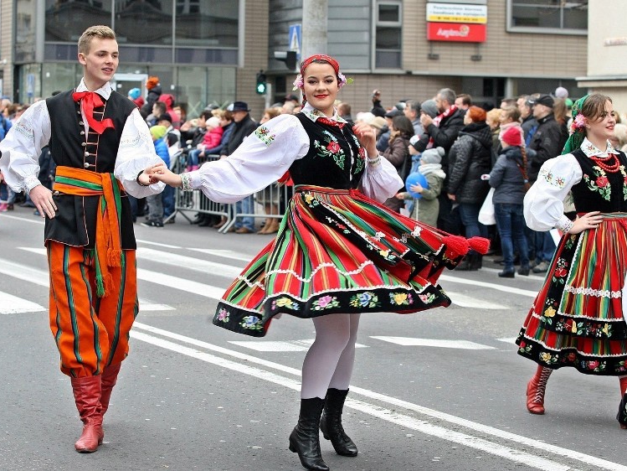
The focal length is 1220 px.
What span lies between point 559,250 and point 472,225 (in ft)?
23.0

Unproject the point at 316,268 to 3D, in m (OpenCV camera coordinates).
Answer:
(0.01, 0.15, 5.45)

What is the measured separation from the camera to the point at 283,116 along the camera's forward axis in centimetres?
572

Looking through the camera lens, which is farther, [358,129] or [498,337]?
[498,337]

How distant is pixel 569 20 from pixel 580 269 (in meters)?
30.8

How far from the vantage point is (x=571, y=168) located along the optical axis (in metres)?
6.84

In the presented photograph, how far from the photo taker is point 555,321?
684cm

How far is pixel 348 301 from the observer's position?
533 cm

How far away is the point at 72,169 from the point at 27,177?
0.27m

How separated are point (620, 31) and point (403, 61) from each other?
542 inches

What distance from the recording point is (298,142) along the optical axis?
5661 mm

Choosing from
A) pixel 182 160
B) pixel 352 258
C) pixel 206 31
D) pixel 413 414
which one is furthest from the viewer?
pixel 206 31

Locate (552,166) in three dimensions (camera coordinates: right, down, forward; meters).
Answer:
(1.36, -0.39, 6.89)

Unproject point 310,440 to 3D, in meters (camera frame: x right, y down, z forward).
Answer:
(-0.02, 0.93, 5.55)

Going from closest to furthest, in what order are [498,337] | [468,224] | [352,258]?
[352,258] < [498,337] < [468,224]

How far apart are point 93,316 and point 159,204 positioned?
1296cm

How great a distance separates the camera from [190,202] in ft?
64.2

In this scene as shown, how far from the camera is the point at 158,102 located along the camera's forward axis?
813 inches

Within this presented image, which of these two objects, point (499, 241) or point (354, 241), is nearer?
point (354, 241)

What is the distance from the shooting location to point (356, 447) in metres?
5.89

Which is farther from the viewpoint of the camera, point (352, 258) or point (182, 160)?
point (182, 160)

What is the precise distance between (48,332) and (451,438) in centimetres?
402

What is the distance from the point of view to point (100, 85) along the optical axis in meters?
6.11
